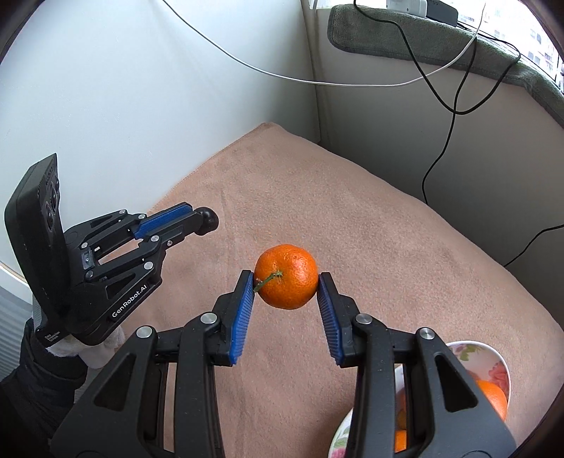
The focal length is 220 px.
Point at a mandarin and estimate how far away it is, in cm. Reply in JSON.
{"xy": [286, 277], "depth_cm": 9.9}
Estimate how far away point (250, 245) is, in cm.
23.2
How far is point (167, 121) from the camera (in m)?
0.235
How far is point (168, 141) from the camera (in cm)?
25.3
